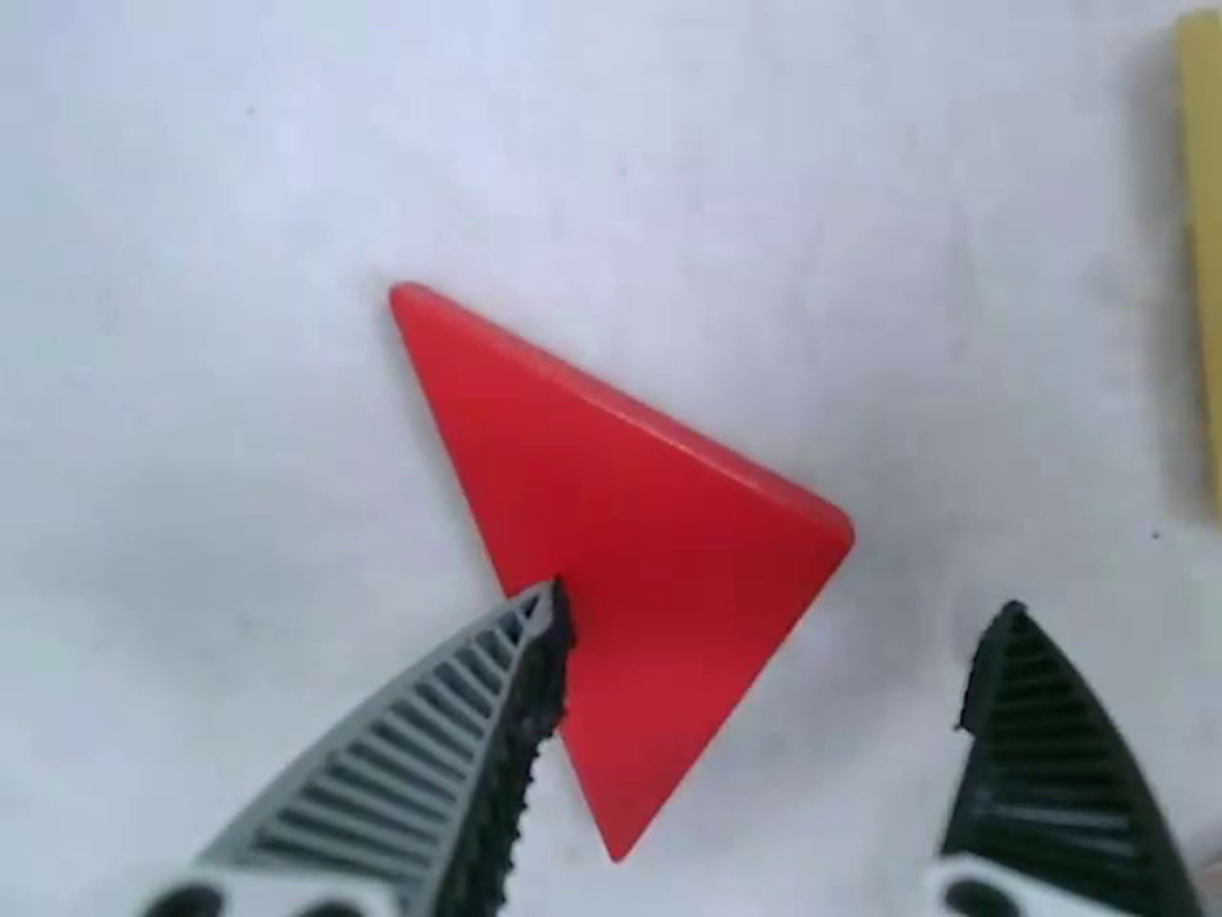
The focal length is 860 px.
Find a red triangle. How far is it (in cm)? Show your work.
Pixel: (690, 554)
Endpoints: (498, 577), (766, 470)
Size in pixels = √((766 − 498)² + (577 − 470)²) = 289 px
Physical size ≈ 4.0 cm
Depth = focal length × physical size ÷ size in pixels = 860 × 4.0 ÷ 289 = 11.9 cm
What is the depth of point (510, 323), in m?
0.112
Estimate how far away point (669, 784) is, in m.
0.133
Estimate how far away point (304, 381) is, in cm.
11.6
